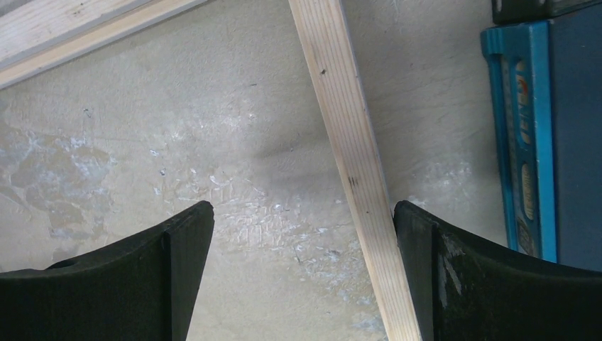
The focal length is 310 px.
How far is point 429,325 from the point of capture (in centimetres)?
10.9

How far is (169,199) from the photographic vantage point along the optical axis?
191mm

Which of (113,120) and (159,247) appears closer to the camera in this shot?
(159,247)

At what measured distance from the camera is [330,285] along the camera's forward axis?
0.198 metres

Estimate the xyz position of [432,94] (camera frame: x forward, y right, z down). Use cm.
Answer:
(14.6, 6.0, -3.8)

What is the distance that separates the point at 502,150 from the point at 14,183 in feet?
0.972

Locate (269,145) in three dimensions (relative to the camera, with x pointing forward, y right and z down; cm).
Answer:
(16.8, -2.0, -1.7)

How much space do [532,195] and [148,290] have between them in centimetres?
14.0

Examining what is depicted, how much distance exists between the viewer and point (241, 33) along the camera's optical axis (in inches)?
5.82

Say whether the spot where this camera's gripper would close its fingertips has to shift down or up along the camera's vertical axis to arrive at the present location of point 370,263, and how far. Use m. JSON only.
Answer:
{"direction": "down", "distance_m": 0.031}

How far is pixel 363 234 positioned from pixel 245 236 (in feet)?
0.254

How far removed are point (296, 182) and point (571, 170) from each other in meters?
0.120

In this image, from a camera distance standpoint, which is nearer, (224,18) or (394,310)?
(224,18)

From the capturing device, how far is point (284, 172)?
0.173m

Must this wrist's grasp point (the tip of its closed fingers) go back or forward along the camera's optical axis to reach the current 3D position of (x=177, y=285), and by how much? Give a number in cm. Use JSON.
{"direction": "back", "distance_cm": 4.2}

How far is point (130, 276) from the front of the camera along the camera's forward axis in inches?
3.14

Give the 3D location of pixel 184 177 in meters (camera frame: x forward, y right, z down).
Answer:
(0.184, -0.073, 0.001)

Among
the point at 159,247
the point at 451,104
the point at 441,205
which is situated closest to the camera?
the point at 159,247

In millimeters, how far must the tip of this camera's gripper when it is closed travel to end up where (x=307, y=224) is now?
36

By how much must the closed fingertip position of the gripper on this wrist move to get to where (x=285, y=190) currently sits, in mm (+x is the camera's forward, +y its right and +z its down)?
(27, -10, -7)

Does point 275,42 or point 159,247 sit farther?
point 275,42

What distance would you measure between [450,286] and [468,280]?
1.1 centimetres

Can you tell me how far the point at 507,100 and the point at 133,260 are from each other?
0.486ft

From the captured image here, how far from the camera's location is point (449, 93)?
14.4 centimetres

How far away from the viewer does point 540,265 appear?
74mm

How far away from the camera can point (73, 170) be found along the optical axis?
194 mm

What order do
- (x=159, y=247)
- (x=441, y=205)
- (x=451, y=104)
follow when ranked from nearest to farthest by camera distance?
(x=159, y=247), (x=451, y=104), (x=441, y=205)
